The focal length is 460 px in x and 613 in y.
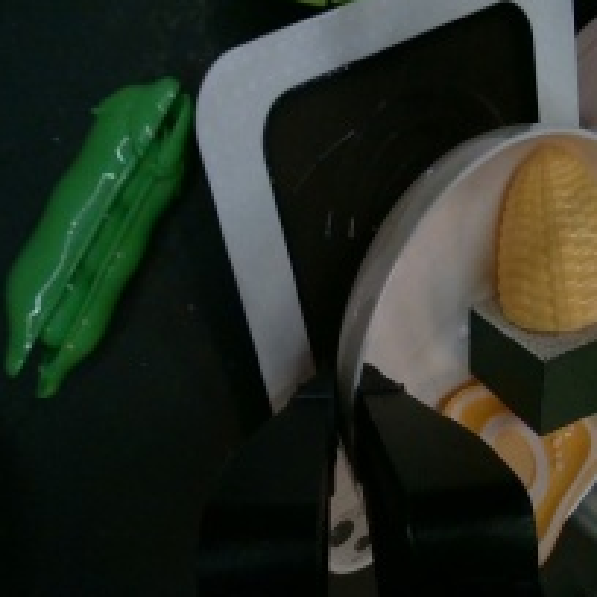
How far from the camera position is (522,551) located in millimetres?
69

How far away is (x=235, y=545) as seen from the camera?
7.1cm

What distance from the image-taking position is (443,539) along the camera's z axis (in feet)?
0.23

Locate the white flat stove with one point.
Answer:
(323,136)

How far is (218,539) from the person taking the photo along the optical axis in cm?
7.1

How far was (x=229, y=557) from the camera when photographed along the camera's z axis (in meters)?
0.07
